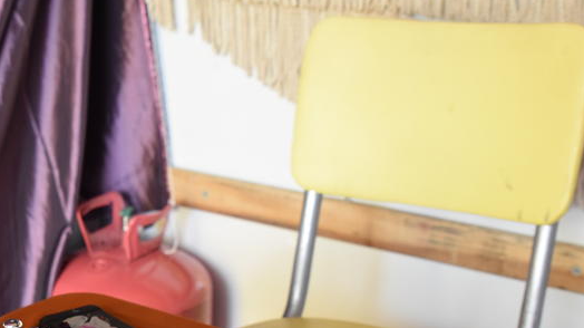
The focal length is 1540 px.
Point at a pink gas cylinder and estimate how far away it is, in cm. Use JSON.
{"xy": [135, 261], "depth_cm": 198.2}
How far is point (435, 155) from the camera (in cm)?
159.1
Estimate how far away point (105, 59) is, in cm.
203.9
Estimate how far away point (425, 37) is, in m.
1.57
